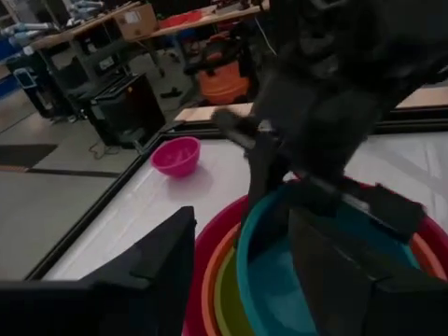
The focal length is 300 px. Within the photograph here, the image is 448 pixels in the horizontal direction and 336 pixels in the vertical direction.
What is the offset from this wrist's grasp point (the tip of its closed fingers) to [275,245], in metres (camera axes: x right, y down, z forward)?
(0.034, 0.044, 0.140)

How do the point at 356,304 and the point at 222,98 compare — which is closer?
the point at 356,304

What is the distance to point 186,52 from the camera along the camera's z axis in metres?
3.397

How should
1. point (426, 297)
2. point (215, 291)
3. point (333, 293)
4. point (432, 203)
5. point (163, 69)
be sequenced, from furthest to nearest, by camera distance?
point (163, 69) > point (432, 203) > point (215, 291) > point (333, 293) > point (426, 297)

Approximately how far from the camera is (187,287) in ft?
0.295

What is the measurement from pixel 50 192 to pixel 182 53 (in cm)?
191.2

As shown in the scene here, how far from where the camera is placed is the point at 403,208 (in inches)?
7.21

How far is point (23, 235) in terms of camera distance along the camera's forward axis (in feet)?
7.098

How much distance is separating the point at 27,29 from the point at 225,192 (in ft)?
13.018

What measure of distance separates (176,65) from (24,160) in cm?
229.0

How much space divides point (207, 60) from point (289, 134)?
262.5cm

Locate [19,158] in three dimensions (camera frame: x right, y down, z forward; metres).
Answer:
(-2.302, -0.112, 3.354)

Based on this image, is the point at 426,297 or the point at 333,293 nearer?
the point at 426,297

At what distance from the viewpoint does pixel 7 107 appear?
4774 mm

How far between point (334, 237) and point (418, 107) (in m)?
0.641

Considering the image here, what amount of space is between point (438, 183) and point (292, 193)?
358 mm

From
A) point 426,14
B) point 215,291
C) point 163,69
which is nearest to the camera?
point 426,14

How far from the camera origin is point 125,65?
3.923 metres

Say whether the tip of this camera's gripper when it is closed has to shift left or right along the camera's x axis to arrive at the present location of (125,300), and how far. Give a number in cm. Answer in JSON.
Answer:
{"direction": "left", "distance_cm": 2.3}

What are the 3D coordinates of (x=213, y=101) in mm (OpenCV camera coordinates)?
(-90, -605, 2746)

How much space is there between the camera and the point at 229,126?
25.8 cm

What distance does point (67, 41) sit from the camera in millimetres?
3181

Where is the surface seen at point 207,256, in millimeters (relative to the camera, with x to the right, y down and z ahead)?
(-19, 101, 344)

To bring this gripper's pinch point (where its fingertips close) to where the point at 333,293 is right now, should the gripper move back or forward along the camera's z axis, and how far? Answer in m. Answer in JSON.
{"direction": "back", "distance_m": 0.035}

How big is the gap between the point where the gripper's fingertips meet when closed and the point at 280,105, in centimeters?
9.9

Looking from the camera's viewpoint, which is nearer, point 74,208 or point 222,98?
point 74,208

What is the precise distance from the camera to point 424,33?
5.85 inches
